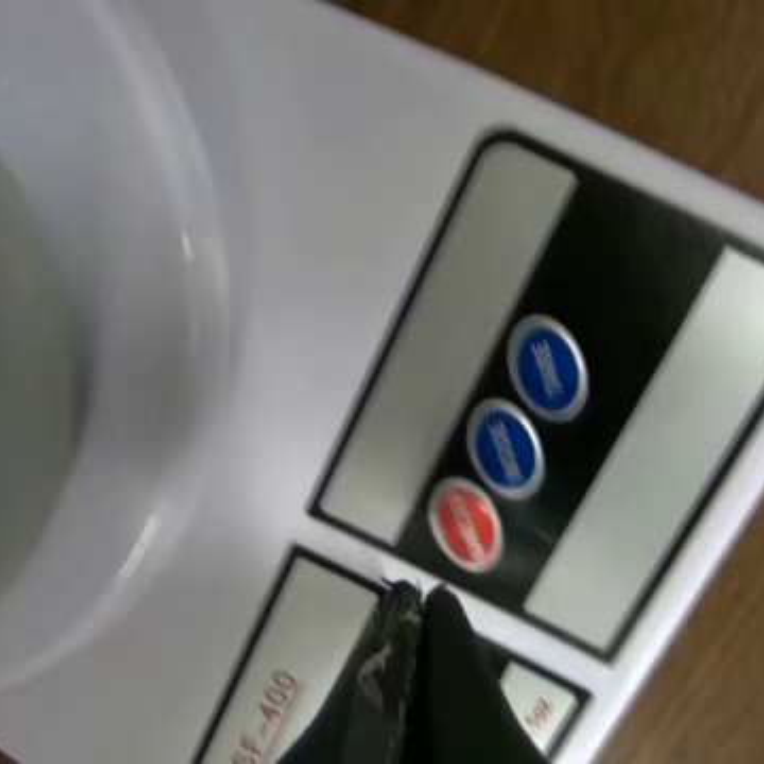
Prompt: What is the separation between the fingertips and the white scale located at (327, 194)? Round it. Reply in plain English.
Response: Roughly 7 cm.

